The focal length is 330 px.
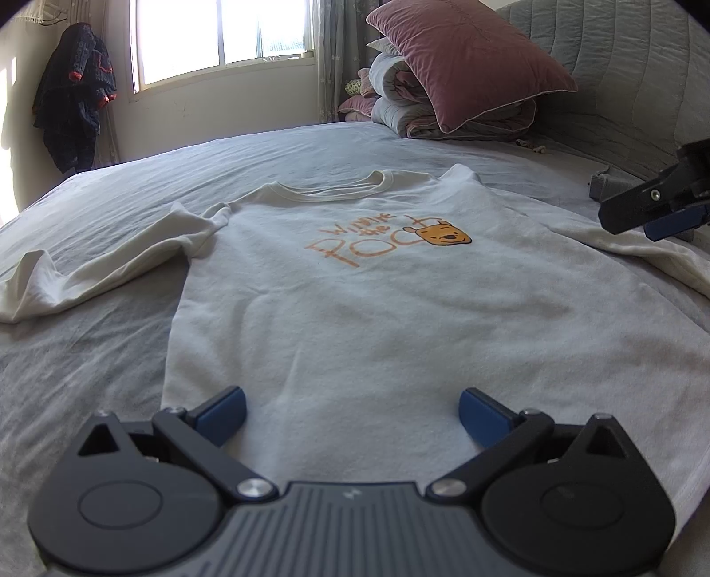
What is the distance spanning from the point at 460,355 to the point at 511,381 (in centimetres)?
3.0

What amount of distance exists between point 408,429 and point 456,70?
847 millimetres

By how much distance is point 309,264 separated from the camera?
0.235 meters

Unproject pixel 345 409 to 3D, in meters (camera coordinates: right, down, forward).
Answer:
(-0.003, 0.041, 0.138)

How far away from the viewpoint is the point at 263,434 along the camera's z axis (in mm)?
129

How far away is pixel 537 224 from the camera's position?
262mm

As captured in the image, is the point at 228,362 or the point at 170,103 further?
the point at 170,103

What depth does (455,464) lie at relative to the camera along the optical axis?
115mm

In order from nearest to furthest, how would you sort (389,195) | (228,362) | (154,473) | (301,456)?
(154,473) → (301,456) → (228,362) → (389,195)

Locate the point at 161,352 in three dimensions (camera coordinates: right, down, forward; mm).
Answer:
(-112, 23, 170)

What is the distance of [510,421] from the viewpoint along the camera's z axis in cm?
9.2

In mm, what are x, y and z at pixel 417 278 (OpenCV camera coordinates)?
(43, -23, 216)

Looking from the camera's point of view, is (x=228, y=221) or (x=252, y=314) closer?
(x=252, y=314)

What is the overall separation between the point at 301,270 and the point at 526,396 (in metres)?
0.164

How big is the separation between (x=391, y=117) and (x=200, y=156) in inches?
23.82

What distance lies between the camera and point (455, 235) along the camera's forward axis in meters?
0.268

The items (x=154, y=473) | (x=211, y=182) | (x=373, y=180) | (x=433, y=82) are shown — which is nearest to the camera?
(x=154, y=473)

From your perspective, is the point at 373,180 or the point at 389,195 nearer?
the point at 389,195

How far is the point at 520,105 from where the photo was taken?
2.595 feet

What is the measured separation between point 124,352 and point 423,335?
179 millimetres

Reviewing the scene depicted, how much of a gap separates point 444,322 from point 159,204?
0.466 metres

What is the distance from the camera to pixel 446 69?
0.639 m

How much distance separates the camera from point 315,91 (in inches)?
78.69
